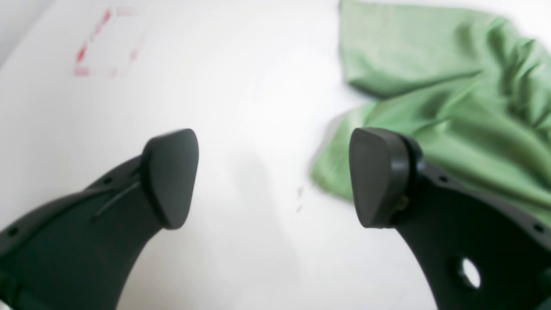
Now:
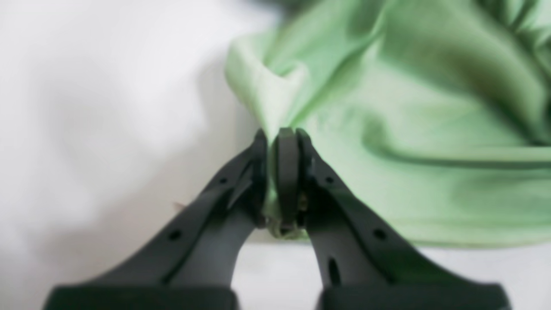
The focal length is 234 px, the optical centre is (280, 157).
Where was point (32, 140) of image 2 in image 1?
[214, 126]
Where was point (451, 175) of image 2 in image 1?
hidden
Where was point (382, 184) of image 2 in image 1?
hidden
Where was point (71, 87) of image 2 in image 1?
[244, 104]
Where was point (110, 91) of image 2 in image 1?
[266, 109]
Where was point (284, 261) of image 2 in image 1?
[365, 235]
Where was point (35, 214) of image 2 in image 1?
[204, 167]
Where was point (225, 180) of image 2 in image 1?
on the gripper
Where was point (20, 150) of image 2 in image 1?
[206, 130]
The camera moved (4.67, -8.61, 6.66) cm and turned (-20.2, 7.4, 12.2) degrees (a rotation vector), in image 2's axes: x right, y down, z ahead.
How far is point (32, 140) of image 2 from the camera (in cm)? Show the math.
In image 1: (214, 126)
Lens distortion: too large to triangulate
Depth by eye ≈ 15.0 cm
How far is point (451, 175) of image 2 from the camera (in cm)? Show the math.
In image 1: hidden, so can't triangulate
Depth by eye ≈ 15.7 cm
